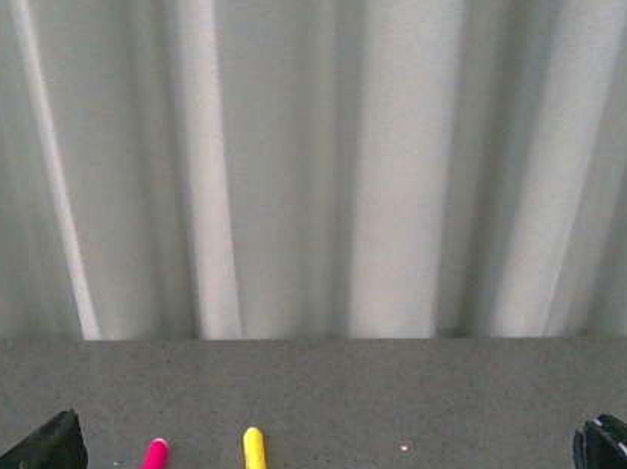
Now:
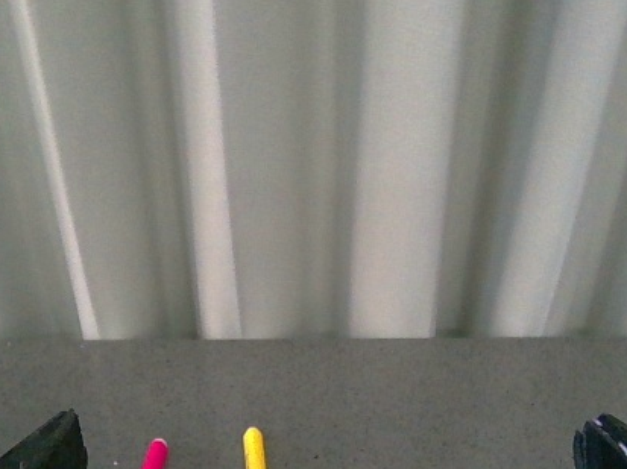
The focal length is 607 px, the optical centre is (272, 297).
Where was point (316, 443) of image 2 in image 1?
[316, 444]
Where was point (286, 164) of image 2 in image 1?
[286, 165]
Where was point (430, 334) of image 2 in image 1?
[430, 334]
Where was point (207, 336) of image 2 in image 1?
[207, 336]
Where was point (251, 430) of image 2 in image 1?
[251, 430]
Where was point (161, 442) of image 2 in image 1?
[162, 442]
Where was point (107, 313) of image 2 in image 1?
[107, 314]
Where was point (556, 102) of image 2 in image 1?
[555, 103]
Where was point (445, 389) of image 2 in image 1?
[445, 389]
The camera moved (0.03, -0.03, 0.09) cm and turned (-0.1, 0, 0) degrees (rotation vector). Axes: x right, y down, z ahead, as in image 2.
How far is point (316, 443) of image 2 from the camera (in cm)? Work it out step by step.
Same point in image 1: (316, 444)
Lens distortion: small
Corrected for the turn = (316, 444) rotated by (0.1, 0, 0) degrees = (316, 443)
Parallax in x = 316 − 316 = 0 px, too small to triangulate
Depth ≈ 50.9 cm
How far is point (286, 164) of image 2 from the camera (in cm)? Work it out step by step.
Same point in image 1: (286, 165)
Lens distortion: small
Corrected for the turn = (286, 165) rotated by (0.1, 0, 0) degrees = (286, 164)
Parallax in x = 286 − 286 = 0 px, too small to triangulate
Depth ≈ 57.7 cm
